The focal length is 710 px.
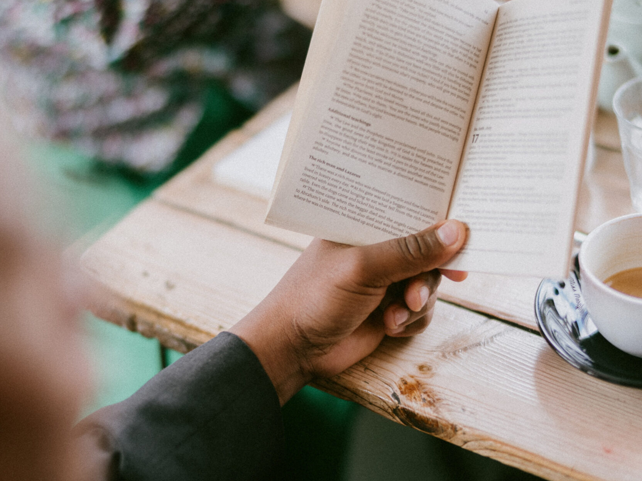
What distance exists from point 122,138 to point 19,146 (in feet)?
4.14

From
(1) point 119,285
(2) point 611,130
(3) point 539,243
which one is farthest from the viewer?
(2) point 611,130

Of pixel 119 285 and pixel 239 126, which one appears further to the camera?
pixel 239 126

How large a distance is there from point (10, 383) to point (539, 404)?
1.57 feet

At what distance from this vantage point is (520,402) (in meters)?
0.67

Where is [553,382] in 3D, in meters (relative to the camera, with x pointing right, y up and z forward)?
(0.21, -0.13, 0.68)

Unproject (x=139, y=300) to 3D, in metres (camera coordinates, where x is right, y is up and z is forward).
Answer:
(-0.21, -0.07, 0.81)

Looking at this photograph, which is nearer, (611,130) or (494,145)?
(494,145)

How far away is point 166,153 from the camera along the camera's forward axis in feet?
5.15

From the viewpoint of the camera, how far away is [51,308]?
365mm

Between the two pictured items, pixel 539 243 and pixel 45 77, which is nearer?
pixel 539 243

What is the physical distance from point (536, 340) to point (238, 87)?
3.75 feet

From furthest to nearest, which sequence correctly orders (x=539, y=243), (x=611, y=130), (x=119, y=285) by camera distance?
(x=611, y=130)
(x=119, y=285)
(x=539, y=243)

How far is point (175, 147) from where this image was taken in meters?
1.58

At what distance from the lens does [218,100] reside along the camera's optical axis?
1675mm

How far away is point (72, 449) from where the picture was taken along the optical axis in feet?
1.48

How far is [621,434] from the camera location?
63 cm

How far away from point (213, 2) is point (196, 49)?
0.37 ft

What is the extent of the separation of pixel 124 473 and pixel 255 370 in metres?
0.16

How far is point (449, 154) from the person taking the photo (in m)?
0.70

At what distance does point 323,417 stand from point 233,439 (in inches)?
16.8

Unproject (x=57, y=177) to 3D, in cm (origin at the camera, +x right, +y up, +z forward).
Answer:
(-59, 14, 152)

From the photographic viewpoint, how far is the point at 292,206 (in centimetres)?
67
